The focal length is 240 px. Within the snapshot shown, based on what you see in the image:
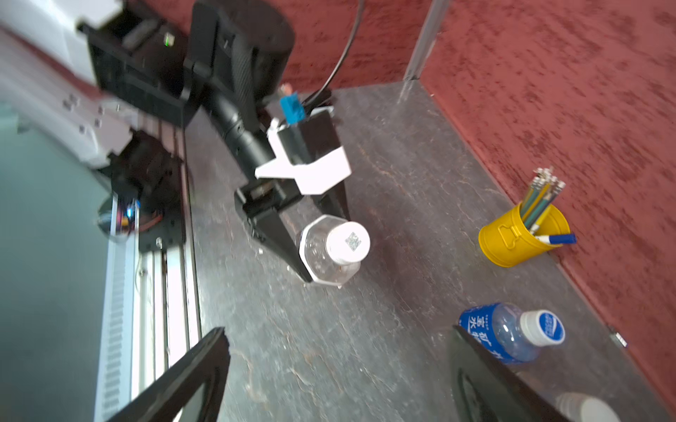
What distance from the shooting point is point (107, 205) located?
449 mm

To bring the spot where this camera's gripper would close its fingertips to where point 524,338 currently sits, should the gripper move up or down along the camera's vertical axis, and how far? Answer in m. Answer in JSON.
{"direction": "down", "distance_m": 0.084}

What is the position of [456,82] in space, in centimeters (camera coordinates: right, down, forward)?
(35.6, -33.9, 69.1)

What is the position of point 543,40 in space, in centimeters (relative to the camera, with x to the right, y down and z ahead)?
(42.5, -31.4, 47.9)

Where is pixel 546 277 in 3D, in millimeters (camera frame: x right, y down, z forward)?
(451, 141, 501)

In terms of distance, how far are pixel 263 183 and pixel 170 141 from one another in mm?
466

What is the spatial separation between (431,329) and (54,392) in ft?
1.836

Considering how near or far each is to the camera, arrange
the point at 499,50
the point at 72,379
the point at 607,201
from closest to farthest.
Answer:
the point at 72,379
the point at 607,201
the point at 499,50

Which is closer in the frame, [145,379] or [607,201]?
[145,379]

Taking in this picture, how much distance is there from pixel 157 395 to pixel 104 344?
17.07 inches

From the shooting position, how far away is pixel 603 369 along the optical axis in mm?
427

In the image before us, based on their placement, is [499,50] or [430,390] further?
[499,50]

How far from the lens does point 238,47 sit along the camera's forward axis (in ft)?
0.551

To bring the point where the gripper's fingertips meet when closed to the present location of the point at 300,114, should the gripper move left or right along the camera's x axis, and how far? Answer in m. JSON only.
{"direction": "left", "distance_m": 0.023}

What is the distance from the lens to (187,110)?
22.0cm

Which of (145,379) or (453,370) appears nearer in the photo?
(453,370)

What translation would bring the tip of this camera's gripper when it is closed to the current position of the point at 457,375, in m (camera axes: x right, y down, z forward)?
(0.045, 0.007, -0.008)

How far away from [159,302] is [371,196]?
1.431ft

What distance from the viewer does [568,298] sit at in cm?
48.4

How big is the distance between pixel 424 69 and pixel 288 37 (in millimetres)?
760

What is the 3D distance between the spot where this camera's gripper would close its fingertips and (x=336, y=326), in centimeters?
33.9

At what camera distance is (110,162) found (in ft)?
1.077

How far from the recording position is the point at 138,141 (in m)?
0.359

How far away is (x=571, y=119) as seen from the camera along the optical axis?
46.6 centimetres

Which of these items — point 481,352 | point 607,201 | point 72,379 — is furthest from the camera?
point 607,201

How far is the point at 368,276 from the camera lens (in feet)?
1.484

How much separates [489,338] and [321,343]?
0.787ft
